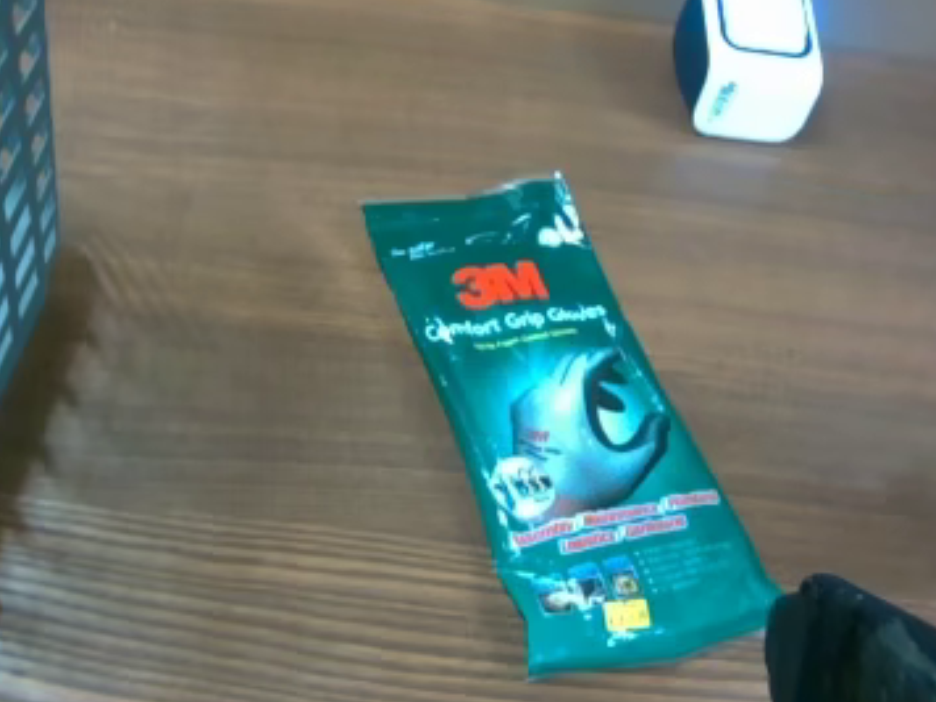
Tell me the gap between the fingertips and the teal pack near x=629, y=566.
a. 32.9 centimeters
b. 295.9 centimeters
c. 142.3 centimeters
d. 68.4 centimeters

a.

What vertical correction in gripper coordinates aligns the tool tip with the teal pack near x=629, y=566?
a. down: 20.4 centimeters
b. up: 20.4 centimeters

a.

